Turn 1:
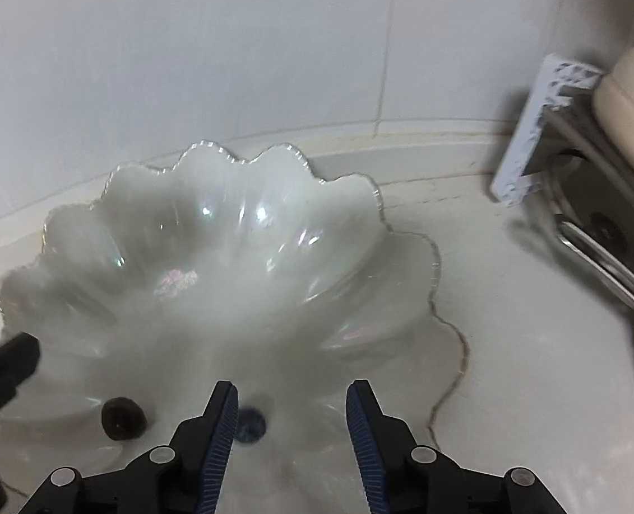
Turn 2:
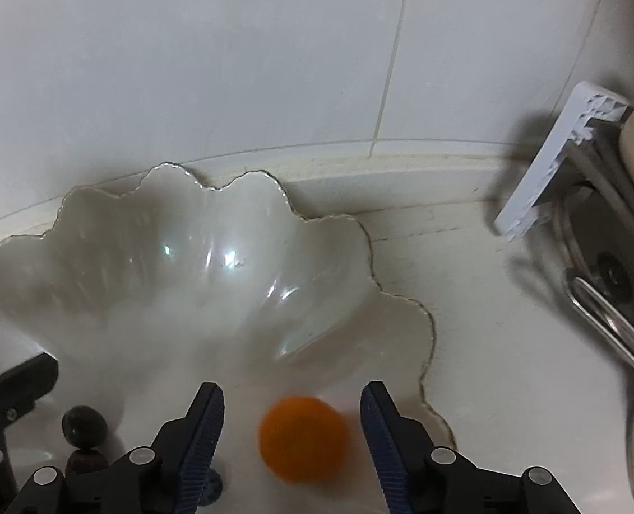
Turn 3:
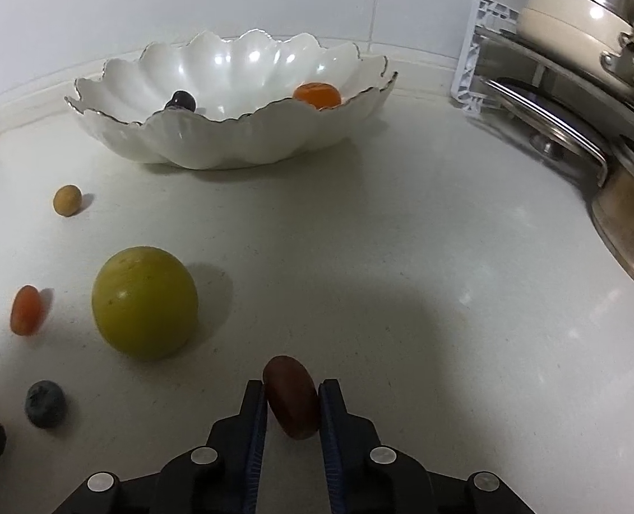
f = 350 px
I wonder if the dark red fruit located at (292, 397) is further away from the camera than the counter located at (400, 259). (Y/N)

N

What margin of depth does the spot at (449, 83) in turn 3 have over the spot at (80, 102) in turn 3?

22.4cm

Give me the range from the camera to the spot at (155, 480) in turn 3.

6.1cm

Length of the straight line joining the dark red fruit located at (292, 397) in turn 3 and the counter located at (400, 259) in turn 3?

11.6cm

